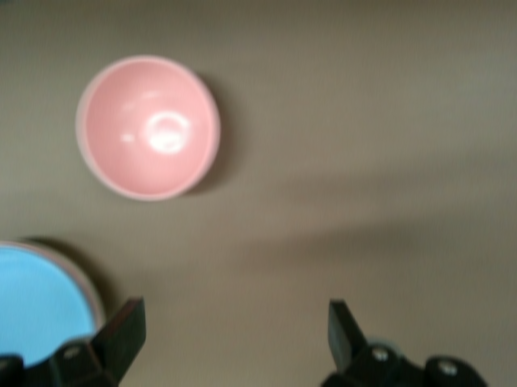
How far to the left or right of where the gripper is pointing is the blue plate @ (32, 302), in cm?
Left: 26.5 cm
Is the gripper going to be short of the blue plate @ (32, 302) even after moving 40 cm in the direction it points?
No
